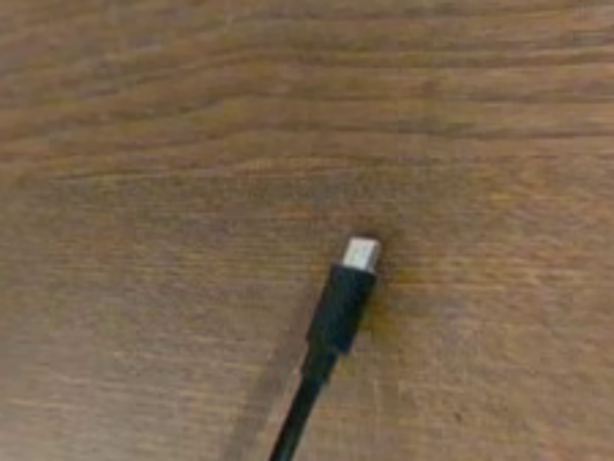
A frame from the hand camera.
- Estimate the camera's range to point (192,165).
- 21.9 cm
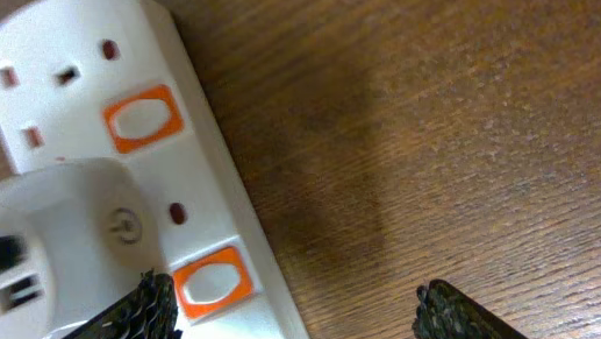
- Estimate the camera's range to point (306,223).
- 13.2 cm
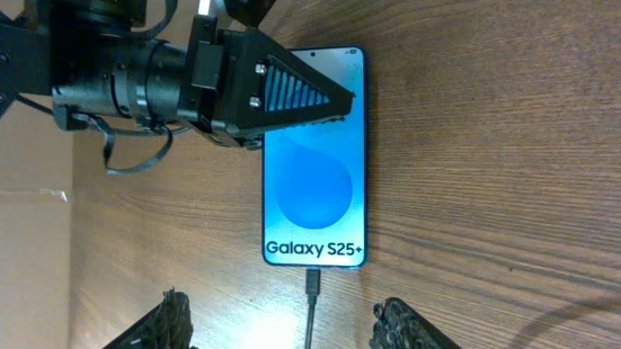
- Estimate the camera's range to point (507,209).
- 20.6 cm
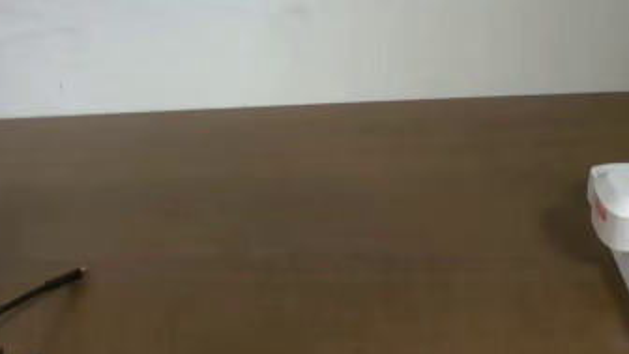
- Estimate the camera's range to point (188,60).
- 63.4 cm
